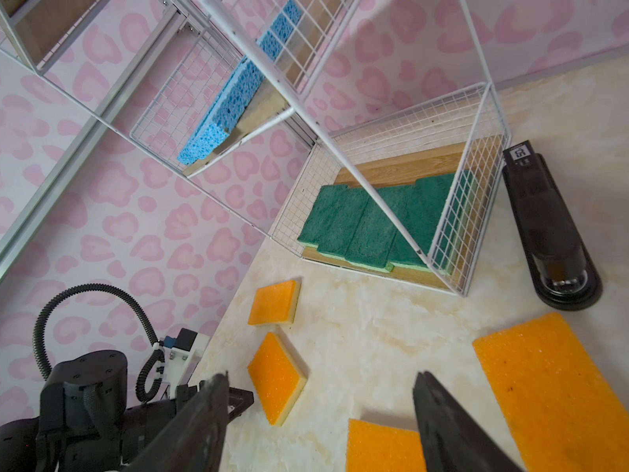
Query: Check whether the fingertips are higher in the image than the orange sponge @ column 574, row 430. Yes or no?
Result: Yes
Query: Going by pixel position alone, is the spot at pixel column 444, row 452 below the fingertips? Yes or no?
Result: Yes
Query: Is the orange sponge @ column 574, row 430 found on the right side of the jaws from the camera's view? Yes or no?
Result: Yes
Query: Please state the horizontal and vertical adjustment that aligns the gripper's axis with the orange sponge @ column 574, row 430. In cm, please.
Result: 16.6 to the right, then 9.3 down
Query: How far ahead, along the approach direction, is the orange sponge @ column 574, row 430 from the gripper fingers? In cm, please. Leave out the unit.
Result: 3.6
